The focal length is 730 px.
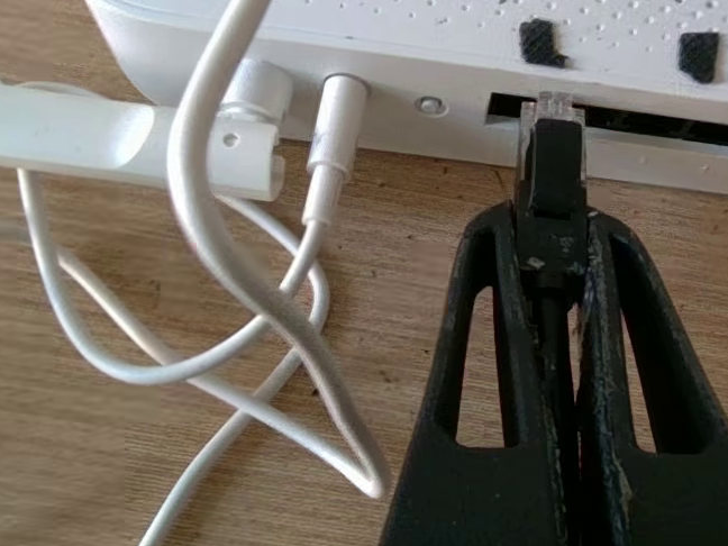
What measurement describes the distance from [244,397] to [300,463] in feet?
0.052

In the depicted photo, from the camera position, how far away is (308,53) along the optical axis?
0.132 metres

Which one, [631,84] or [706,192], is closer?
[631,84]

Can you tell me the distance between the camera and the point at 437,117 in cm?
14.3

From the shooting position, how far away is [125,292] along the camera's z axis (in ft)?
0.499

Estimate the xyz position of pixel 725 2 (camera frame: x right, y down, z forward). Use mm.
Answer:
(68, -51, 127)

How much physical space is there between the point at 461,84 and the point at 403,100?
13 mm

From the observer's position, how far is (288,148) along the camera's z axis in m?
0.162

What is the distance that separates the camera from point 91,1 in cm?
13.6

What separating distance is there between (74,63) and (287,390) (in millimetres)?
90

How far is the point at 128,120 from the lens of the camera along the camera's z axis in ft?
0.420

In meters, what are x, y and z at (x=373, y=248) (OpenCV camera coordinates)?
(0.002, -0.005, 0.154)

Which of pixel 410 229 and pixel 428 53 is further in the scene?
pixel 410 229

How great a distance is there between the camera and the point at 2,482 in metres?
0.139

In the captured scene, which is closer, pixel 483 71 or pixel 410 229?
pixel 483 71

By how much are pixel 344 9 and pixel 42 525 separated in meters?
0.104

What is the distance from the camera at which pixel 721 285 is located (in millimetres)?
146
